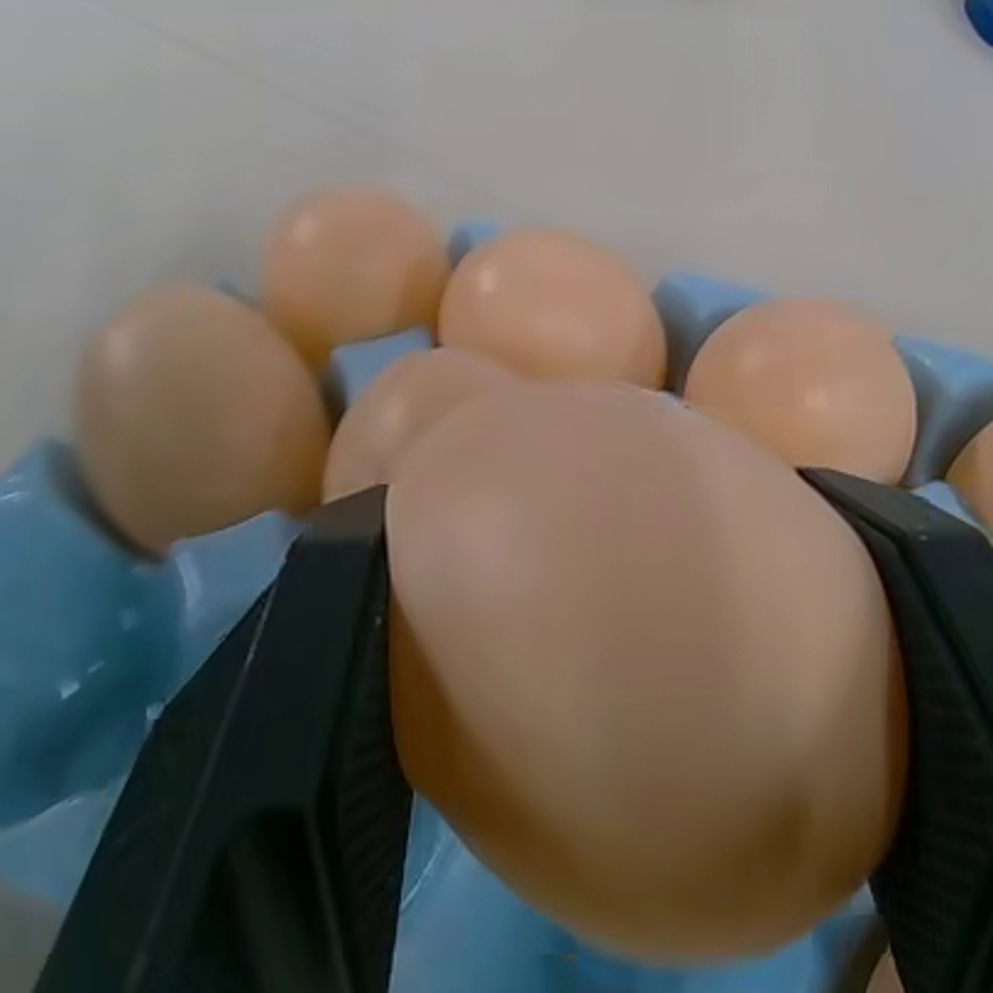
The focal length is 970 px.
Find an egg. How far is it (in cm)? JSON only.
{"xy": [651, 676], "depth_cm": 6.7}
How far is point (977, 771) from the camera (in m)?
0.061
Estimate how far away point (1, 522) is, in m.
0.143
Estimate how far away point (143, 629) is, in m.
0.144
